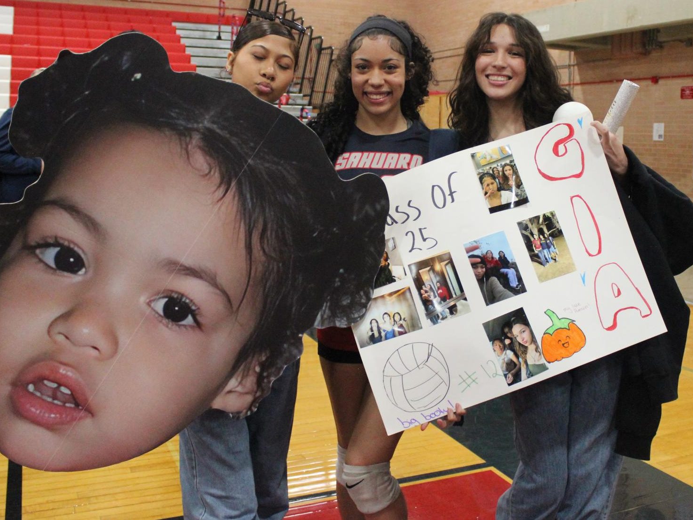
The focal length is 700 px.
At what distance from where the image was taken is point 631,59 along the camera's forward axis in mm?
8897

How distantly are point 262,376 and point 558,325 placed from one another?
2.07ft

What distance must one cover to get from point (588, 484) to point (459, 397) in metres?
0.39

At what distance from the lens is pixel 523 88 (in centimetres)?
159

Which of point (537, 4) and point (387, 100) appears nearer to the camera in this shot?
point (387, 100)

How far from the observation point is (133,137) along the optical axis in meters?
1.15

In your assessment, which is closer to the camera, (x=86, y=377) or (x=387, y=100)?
(x=86, y=377)

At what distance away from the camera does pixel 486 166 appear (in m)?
1.45

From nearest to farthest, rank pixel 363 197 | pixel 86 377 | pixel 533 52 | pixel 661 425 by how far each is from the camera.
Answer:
pixel 86 377 < pixel 363 197 < pixel 533 52 < pixel 661 425

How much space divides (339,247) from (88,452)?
54 cm

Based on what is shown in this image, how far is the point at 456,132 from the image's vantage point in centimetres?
160

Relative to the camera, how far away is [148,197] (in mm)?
1131

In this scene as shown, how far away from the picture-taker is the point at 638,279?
1.47 meters

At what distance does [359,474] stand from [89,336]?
2.57 ft

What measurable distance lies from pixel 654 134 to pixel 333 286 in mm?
8544

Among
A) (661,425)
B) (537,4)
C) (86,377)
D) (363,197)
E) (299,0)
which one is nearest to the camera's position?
(86,377)

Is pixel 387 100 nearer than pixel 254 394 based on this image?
No

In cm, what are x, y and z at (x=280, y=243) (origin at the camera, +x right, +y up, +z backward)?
(-12, 3, -124)

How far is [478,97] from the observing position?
1623 mm

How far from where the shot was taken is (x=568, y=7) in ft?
28.4

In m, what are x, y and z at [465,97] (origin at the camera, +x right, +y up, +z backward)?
(0.28, 0.38, -1.63)

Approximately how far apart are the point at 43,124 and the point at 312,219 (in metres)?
0.47

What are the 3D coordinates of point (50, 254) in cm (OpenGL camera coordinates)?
(-47, 1, -111)
